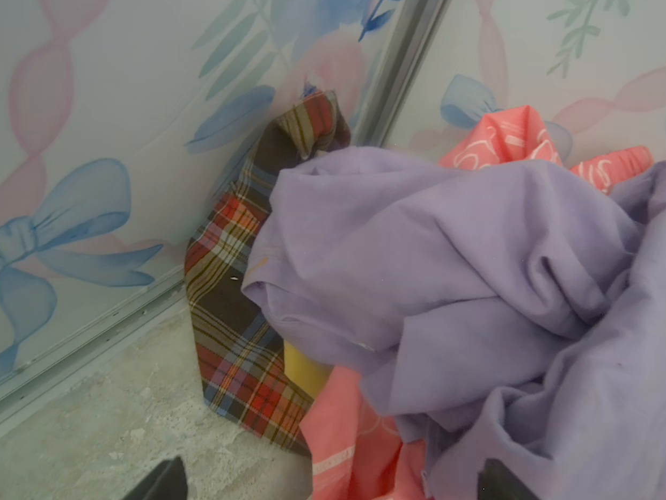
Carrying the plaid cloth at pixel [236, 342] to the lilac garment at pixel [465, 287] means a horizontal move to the right in the frame.
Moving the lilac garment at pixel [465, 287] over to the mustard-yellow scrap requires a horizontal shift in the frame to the left.
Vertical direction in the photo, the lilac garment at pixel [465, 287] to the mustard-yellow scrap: down.
